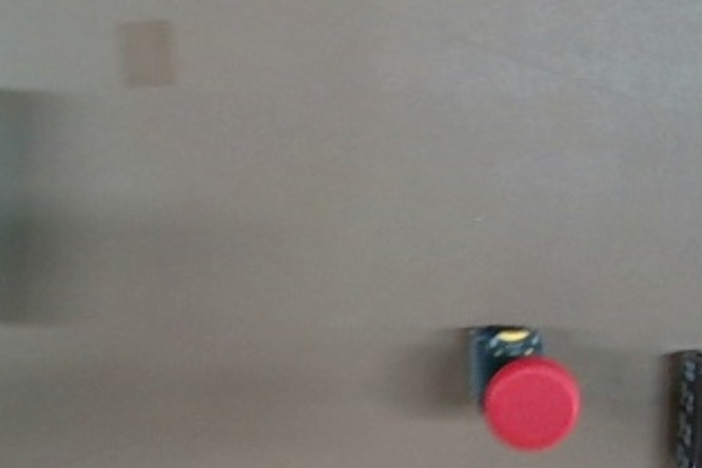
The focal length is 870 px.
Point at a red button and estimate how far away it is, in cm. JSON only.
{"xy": [533, 397], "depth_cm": 34.5}
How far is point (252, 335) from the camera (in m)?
0.416
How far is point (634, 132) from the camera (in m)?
0.406
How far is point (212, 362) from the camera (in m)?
0.417
